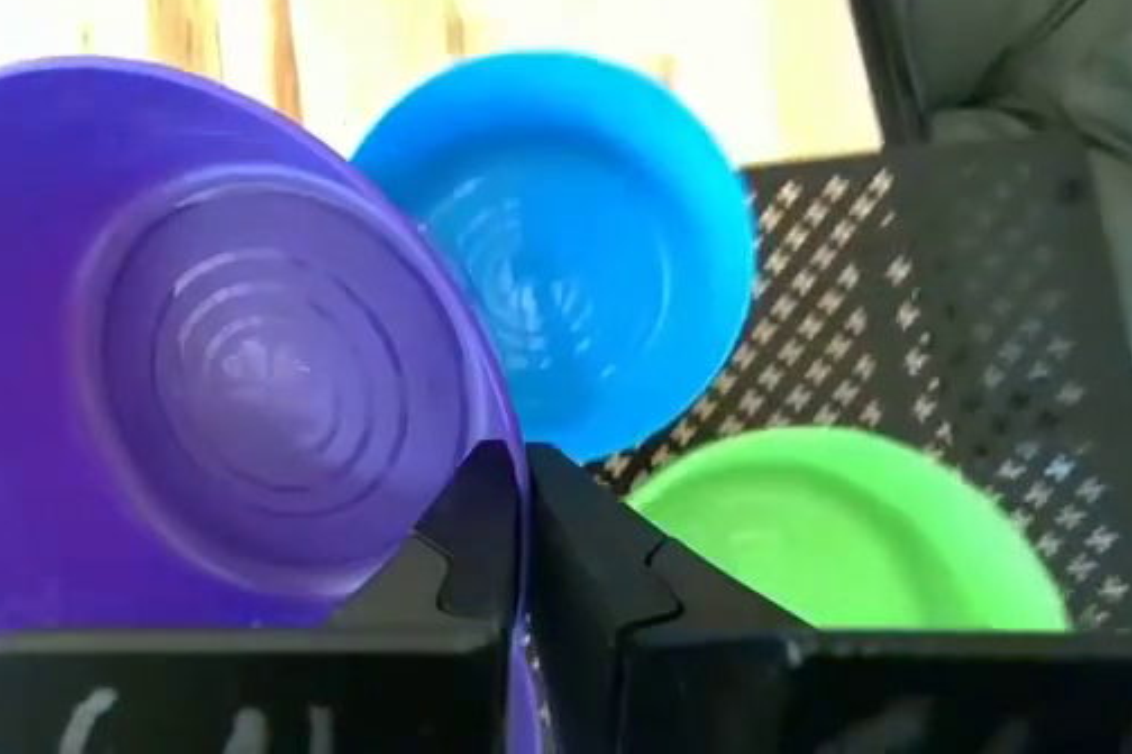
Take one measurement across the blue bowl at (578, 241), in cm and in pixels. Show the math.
Physical size: about 11.3 cm
Edges: (478, 59), (690, 400)
Size in pixels = sqrt((690 - 478)^2 + (400 - 59)^2) = 402 px
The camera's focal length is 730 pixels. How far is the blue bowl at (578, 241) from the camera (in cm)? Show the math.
Depth = focal length * physical size / size in pixels = 730 * 11.3 / 402 = 20.5 cm
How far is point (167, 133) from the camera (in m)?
0.117
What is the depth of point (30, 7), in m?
0.448
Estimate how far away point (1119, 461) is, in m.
0.246
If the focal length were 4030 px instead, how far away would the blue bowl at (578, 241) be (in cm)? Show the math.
Depth = focal length * physical size / size in pixels = 4030 * 11.3 / 402 = 113.3 cm
